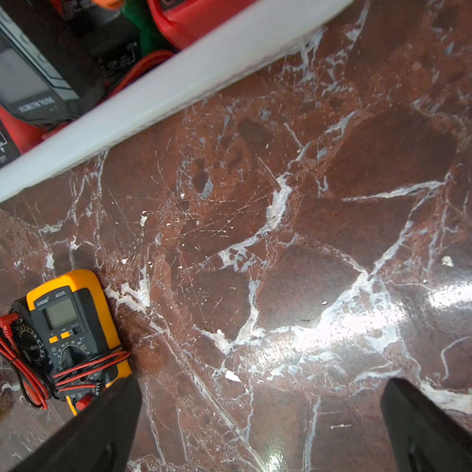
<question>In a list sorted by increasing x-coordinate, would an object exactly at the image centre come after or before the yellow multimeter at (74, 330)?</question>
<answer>after</answer>
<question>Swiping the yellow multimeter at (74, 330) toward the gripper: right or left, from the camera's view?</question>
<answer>right</answer>
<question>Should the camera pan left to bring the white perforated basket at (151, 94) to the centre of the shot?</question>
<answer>yes</answer>
